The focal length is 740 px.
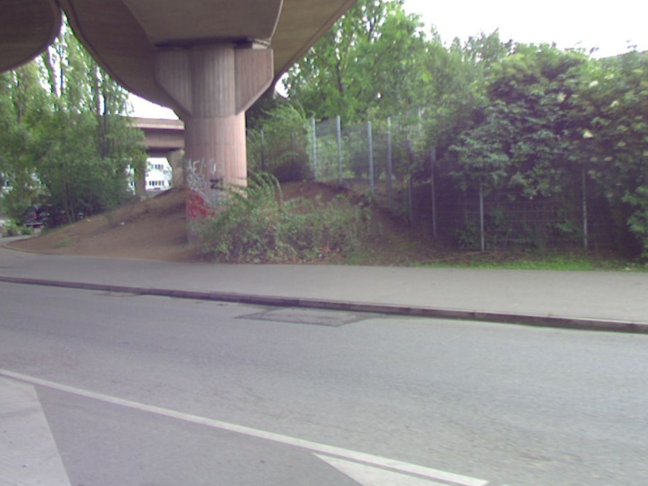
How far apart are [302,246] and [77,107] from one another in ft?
195

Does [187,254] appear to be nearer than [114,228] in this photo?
Yes

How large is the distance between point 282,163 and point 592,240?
45.2ft

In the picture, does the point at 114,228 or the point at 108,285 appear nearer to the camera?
the point at 108,285

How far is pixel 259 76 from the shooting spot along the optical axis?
23.0 metres

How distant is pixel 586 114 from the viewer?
15430 mm

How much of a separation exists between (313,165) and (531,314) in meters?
17.3

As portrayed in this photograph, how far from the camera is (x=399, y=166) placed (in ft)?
65.1

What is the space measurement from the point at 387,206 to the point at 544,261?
619 cm

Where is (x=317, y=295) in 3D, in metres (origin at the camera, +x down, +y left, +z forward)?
(0.84, 0.12, 12.39)

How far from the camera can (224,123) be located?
22.7 meters

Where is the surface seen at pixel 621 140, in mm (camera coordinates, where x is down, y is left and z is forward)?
(-1933, -5711, 14570)

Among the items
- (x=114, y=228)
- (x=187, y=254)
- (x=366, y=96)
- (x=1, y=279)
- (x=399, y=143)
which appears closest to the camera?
(x=1, y=279)

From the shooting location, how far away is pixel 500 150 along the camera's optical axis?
645 inches

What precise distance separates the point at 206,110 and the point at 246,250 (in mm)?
5428

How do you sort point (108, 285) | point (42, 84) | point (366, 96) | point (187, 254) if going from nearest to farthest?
point (108, 285), point (187, 254), point (366, 96), point (42, 84)

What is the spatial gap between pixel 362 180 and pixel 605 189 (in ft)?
37.4

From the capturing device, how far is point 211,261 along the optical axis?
1934 centimetres

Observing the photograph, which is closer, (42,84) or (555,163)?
(555,163)

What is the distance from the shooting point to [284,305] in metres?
12.0

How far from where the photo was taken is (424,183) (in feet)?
61.3

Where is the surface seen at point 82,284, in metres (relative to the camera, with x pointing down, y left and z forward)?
(0.87, 5.26, 15.87)

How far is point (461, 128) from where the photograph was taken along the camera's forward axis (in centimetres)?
1777
